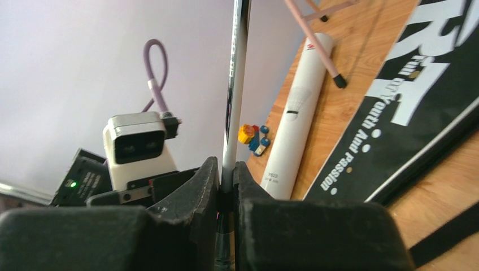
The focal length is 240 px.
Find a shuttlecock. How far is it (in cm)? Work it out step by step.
Position in the image: (298, 96)
Edges: (285, 117), (303, 87)
Size in the image = sqrt((303 - 285)^2 + (117 - 87)^2) = 35 px
True size ≈ 7.7 cm
Distance = focal length * true size / size in the image = 240 * 7.7 / 35 = 52.8 cm
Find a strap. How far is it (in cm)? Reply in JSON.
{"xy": [461, 227], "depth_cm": 21.2}
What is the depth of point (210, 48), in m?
0.801
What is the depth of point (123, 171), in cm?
21.5
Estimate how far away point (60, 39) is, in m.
0.723
